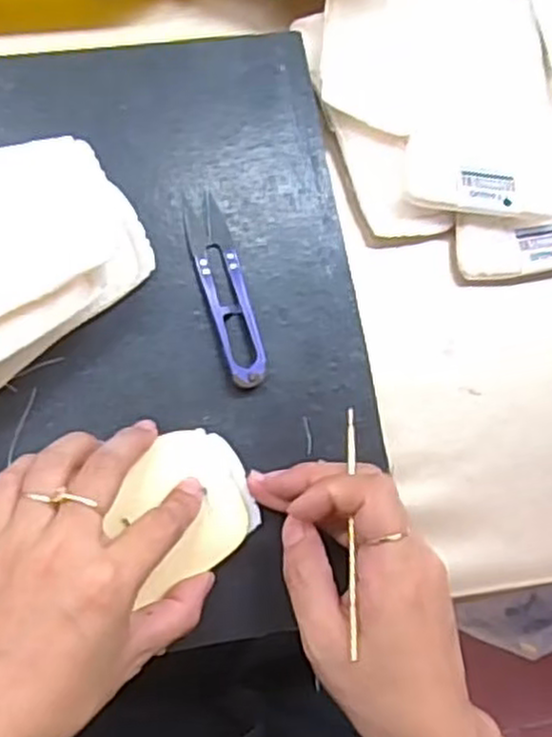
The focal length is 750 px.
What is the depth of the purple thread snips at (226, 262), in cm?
37.8
